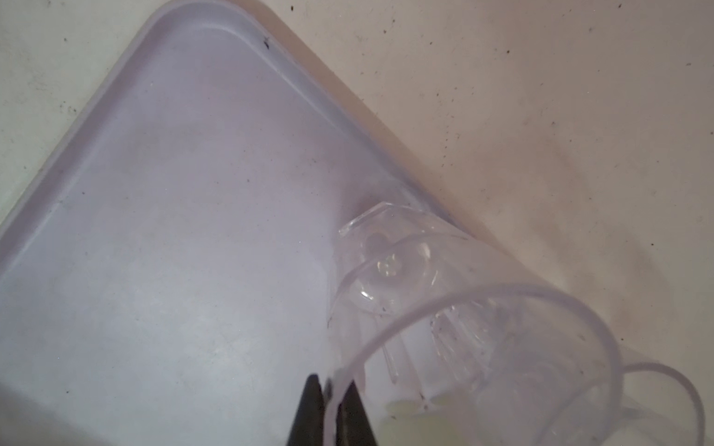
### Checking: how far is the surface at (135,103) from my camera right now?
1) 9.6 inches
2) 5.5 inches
2)

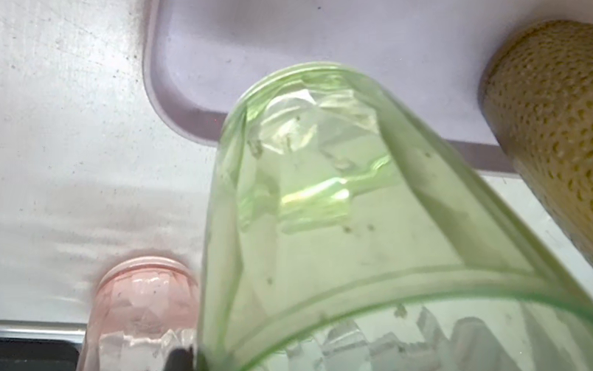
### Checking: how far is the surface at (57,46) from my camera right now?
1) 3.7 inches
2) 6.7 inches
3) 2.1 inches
2)

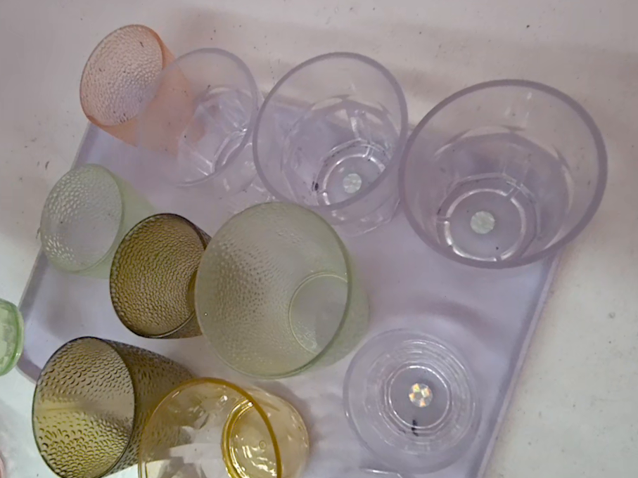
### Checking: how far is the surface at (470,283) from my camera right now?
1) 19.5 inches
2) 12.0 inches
2)

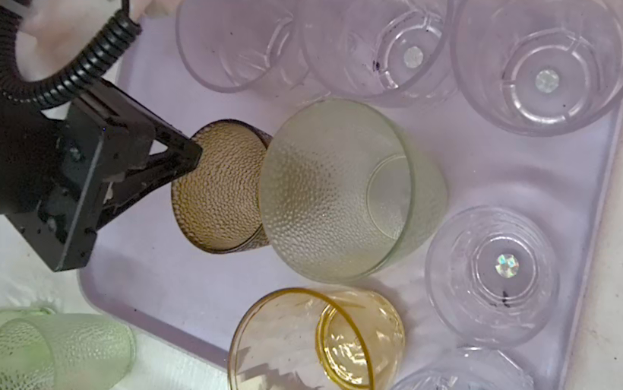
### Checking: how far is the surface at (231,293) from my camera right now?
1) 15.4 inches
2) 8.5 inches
1)

